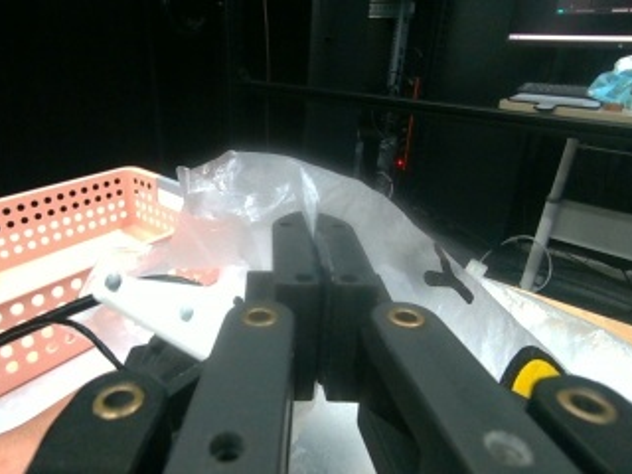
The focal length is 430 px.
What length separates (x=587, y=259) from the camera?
1.841 m

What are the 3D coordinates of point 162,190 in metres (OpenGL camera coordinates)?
(-0.188, 0.057, -0.511)

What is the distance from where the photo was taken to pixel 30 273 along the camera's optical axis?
1.470 ft

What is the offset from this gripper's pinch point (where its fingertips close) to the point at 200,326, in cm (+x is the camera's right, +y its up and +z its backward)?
(-4.0, -2.6, -4.0)

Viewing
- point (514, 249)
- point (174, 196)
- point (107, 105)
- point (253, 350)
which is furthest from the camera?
point (514, 249)

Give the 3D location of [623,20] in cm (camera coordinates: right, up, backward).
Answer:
(80.8, 57.4, -121.8)

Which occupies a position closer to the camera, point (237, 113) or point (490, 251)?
point (237, 113)

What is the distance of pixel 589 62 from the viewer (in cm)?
154.6

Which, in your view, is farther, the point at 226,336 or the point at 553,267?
the point at 553,267

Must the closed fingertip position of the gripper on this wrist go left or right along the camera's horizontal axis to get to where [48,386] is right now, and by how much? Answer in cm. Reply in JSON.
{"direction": "left", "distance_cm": 20.5}

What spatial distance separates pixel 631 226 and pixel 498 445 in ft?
5.649

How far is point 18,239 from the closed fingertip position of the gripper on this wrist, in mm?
475

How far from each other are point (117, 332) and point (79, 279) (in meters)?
0.066

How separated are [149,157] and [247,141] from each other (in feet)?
1.121

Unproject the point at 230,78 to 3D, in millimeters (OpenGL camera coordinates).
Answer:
(-277, 509, -1350)

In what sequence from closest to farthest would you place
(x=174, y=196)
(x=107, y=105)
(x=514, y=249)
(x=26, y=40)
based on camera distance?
(x=174, y=196), (x=26, y=40), (x=107, y=105), (x=514, y=249)

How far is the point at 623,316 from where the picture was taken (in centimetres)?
161.6

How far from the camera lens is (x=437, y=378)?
0.190ft

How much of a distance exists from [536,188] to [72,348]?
1711 mm

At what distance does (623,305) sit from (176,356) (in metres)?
1.921

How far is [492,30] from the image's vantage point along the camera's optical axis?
1.726 metres

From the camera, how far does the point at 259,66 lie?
1.471m

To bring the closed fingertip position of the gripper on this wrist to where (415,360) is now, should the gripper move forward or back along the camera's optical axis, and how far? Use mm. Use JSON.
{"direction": "back", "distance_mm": 51}

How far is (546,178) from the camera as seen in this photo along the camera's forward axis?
164.9 cm

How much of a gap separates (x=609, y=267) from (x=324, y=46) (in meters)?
1.425

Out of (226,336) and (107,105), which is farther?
(107,105)

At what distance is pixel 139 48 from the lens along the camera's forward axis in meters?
1.223
